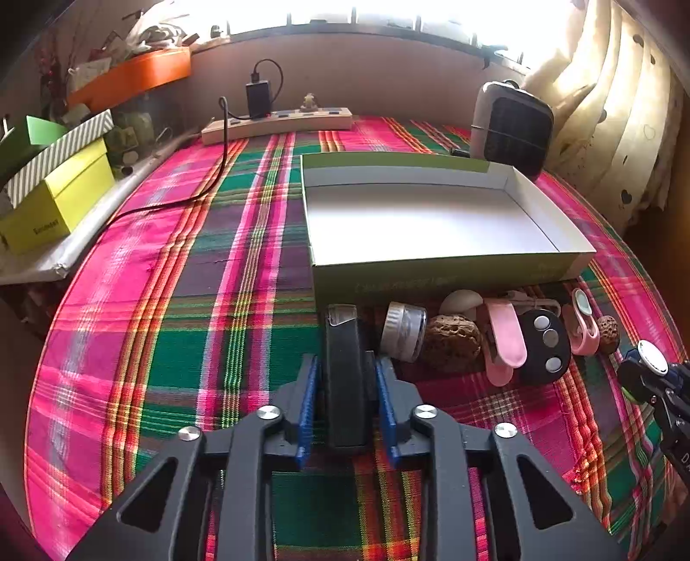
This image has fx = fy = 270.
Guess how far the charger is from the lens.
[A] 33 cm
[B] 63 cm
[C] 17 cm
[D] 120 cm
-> [A]
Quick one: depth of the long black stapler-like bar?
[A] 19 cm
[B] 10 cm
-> [B]
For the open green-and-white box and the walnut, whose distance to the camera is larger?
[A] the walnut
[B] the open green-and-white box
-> [B]
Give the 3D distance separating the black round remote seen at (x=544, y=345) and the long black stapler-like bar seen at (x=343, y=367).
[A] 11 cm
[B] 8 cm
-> [A]
